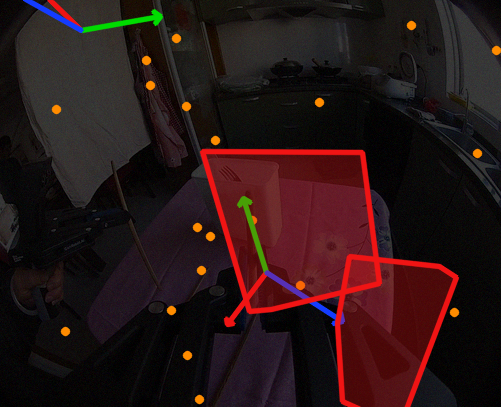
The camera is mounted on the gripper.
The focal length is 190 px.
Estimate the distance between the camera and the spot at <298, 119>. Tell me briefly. 62.3 in.
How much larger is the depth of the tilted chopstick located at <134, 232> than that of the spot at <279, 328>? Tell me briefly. Around 6.4 in, I think.
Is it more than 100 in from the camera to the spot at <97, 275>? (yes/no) no
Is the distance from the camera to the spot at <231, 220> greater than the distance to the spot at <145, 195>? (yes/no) no
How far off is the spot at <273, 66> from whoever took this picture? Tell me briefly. Estimated at 56.9 in.
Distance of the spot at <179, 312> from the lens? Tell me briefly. It's 2.8 in away.
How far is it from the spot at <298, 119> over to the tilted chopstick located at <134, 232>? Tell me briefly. About 66.7 in, straight-line.
